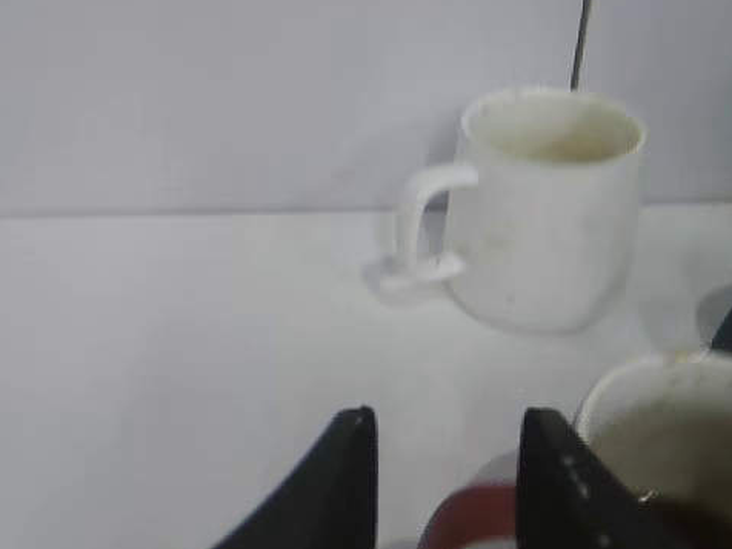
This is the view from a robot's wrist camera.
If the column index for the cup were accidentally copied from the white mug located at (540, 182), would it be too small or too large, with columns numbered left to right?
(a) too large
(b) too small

b

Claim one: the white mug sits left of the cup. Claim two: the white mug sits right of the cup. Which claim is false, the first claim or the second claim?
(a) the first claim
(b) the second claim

b

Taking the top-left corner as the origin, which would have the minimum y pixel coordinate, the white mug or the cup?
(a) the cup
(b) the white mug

b

